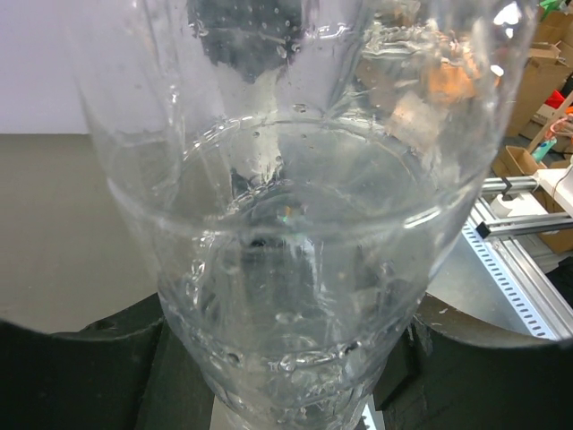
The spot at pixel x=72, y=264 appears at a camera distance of 53 centimeters.
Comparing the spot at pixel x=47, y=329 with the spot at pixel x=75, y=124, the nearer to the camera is the spot at pixel x=47, y=329.
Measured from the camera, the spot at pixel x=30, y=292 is 49 centimeters away.
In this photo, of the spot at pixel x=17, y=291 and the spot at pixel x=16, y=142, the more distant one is the spot at pixel x=16, y=142.
